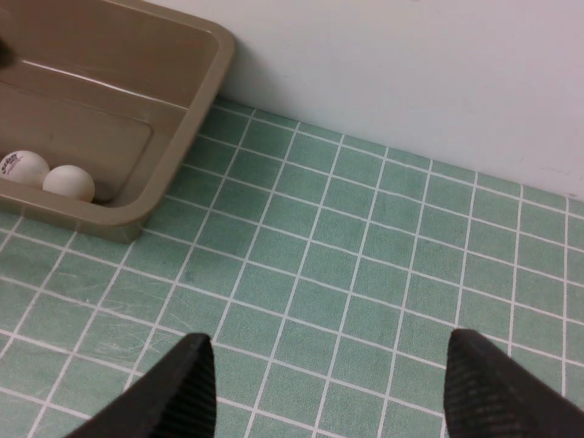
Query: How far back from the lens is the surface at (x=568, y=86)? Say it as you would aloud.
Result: four hundred seventy-three millimetres
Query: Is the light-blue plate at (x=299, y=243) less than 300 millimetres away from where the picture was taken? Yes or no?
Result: not found
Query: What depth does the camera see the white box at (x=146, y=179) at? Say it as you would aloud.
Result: no white box in view
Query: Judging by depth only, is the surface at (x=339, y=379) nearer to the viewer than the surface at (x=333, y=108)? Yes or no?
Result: yes
